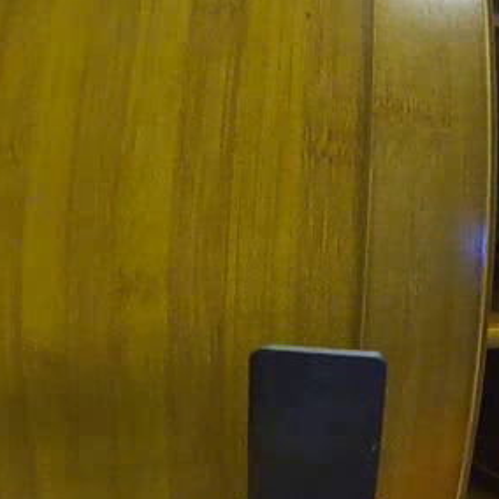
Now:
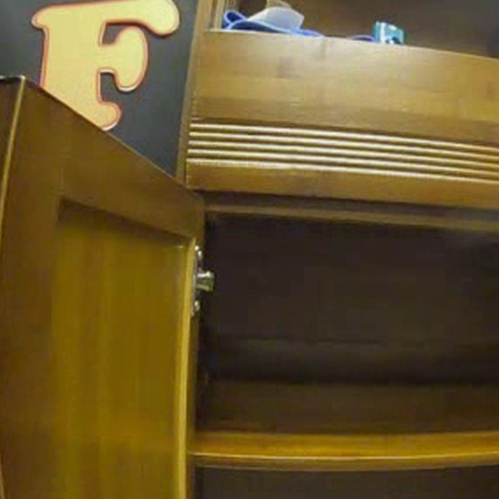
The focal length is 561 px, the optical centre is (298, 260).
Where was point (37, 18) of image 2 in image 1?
out of view
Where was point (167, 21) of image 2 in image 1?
out of view
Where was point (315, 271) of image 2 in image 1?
hidden
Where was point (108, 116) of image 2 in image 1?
out of view
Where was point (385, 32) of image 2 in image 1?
out of view
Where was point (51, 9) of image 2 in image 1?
out of view
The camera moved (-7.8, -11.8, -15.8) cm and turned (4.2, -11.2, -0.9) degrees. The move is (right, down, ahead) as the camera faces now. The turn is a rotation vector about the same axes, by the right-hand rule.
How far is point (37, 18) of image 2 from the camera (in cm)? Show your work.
Match in image 1: out of view, so can't triangulate
Depth by eye ≈ 88.6 cm
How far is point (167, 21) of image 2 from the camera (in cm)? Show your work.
Match in image 1: out of view, so can't triangulate
Depth by eye ≈ 91.4 cm
